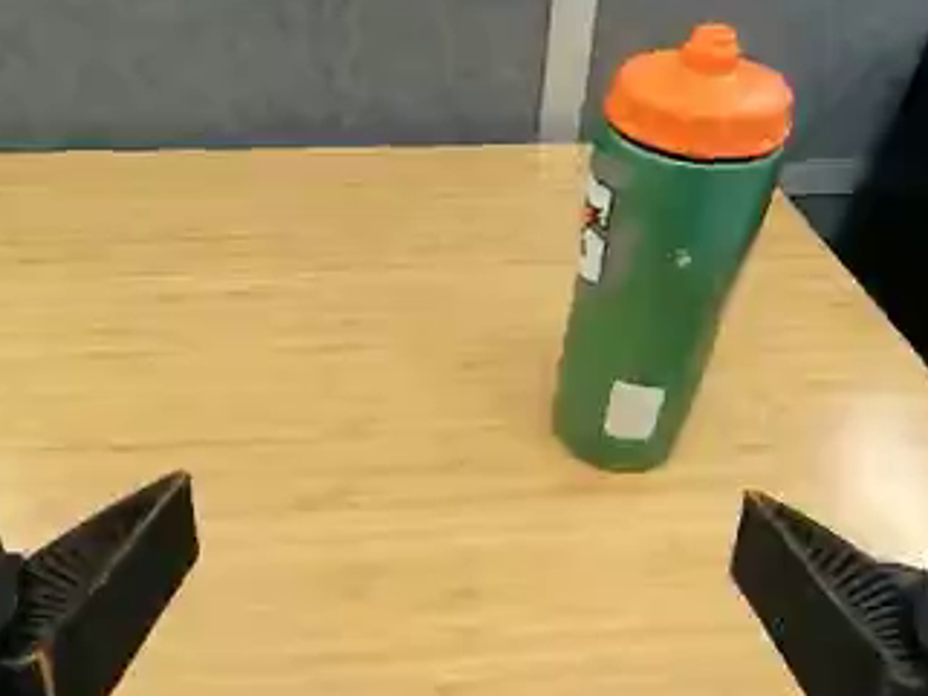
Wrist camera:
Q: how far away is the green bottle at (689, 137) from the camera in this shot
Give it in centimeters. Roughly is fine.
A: From the viewpoint of this photo, the green bottle at (689, 137) is 24cm away.
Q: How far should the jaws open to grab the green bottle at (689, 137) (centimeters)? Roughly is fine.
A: Side to side, the width of the green bottle at (689, 137) is about 7cm.
